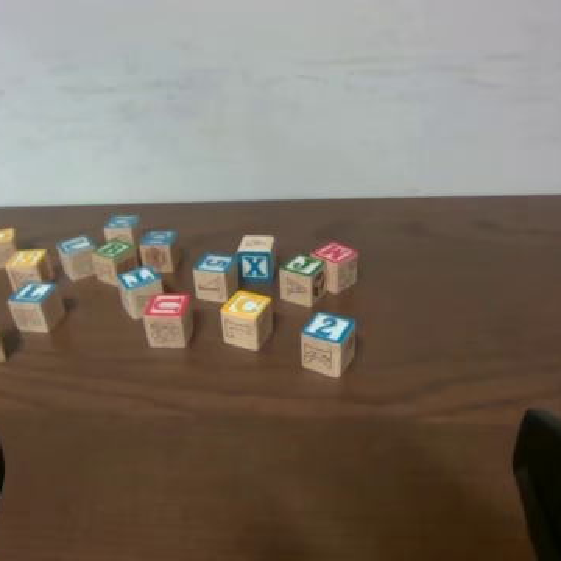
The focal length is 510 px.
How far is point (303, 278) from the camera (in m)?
0.41
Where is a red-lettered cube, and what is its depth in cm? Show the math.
Position in the image: (169, 306)
Edge pixels: (168, 295), (168, 346)
Apparent size = 346 - 295 = 51 px
Actual size ≈ 3.9 cm
Distance from the camera = focal length · actual size / apparent size = 510 · 3.9 / 51 = 39.0 cm
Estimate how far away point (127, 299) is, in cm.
42.0
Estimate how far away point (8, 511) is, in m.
0.28
